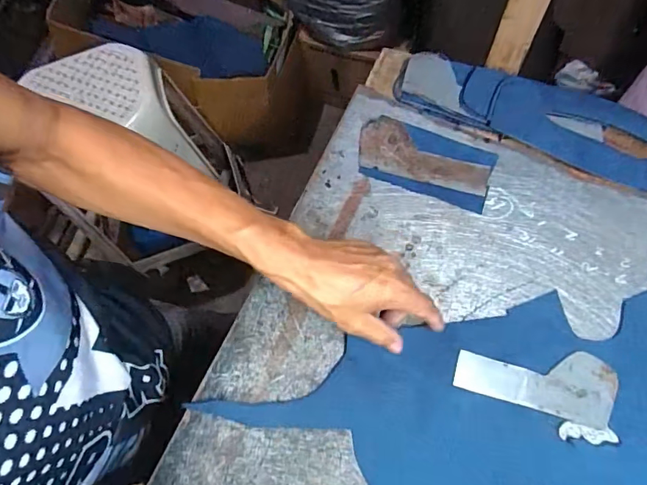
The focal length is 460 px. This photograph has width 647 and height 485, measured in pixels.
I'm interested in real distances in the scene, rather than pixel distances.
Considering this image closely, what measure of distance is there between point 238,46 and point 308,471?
1405mm

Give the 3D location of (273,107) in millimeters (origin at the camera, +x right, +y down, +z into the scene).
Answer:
(-169, -460, 1565)

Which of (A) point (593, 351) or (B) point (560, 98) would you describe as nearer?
(A) point (593, 351)

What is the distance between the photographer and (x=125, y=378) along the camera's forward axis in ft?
1.361

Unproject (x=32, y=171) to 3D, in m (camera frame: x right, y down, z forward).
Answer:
(-0.222, -0.054, 0.355)

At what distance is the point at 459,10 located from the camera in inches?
47.90

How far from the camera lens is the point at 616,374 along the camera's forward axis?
0.413 m

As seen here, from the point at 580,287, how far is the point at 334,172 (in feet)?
0.900

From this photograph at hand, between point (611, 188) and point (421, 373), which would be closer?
point (421, 373)

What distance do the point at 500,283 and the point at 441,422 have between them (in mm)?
147

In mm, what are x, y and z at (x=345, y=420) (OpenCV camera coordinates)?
(20, 160, 415)

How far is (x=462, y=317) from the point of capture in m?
0.445

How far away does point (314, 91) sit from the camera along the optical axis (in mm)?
1503

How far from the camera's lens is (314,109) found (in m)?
1.543

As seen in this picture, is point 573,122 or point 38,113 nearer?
point 38,113

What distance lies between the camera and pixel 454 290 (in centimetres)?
45.4

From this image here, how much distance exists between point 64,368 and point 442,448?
30.7 cm

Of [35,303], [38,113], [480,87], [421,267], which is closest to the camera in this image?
[35,303]

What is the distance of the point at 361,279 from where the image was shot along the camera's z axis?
36.7cm

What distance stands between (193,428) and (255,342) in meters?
0.092

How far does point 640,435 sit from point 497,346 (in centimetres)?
13.9

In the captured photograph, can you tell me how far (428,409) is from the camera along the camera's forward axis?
413 mm

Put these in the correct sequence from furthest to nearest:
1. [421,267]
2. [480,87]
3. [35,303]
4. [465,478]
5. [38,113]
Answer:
1. [480,87]
2. [421,267]
3. [465,478]
4. [38,113]
5. [35,303]
